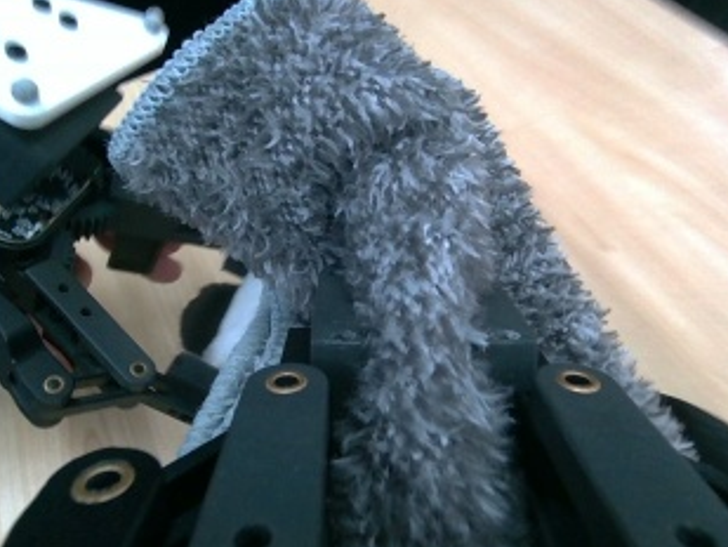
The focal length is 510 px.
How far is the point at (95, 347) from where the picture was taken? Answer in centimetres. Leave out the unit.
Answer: 15.3
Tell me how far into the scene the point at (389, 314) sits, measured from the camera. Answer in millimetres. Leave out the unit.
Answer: 79
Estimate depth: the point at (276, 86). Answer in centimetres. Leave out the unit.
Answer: 9.4
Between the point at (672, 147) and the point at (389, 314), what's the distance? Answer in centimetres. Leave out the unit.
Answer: 31.2
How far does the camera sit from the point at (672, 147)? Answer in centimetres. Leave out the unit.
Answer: 31.5
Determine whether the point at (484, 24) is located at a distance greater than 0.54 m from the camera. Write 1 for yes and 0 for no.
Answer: 0
